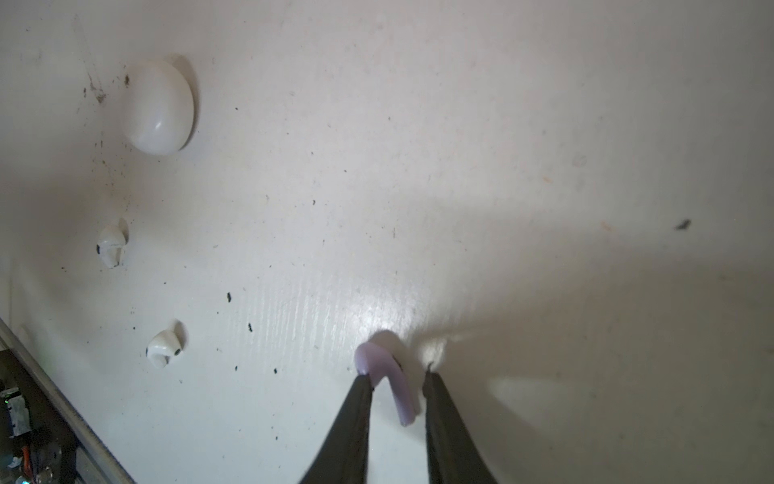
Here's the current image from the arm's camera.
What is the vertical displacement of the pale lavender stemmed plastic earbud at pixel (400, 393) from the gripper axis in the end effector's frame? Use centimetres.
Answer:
down 1.1 centimeters
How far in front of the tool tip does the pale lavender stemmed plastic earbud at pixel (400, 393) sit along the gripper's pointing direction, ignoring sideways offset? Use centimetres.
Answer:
0.6 centimeters
